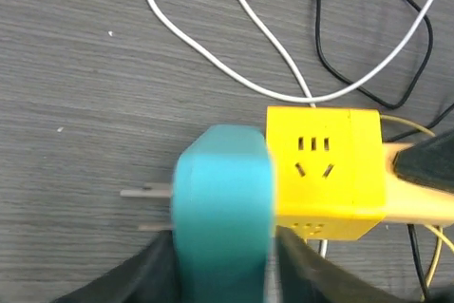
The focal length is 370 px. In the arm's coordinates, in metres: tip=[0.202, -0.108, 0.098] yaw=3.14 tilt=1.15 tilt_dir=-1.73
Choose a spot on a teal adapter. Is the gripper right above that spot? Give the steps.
Teal adapter: at (223, 246)
Where the gripper would land: (229, 236)
Error right in the image ~ -0.012 m
Error up in the image ~ -0.007 m
Image right, in the arm's axes = (cos(yaw), sin(yaw)) = (cos(3.14), sin(3.14)) = (-1.000, 0.002)
Image up, in the arm's axes = (-sin(yaw), cos(yaw)) = (-0.002, -1.000)
Move = error right * image right + error up * image up = -0.012 * (-1.000, 0.002) + (-0.007) * (-0.002, -1.000) = (0.012, 0.007) m
New position = tip + move = (0.202, -0.108) + (0.012, 0.007) = (0.214, -0.101) m
Length of the move = sqrt(0.012**2 + 0.007**2) = 0.014 m
Lined up (within 0.02 m)? 0.014 < 0.02, so yes
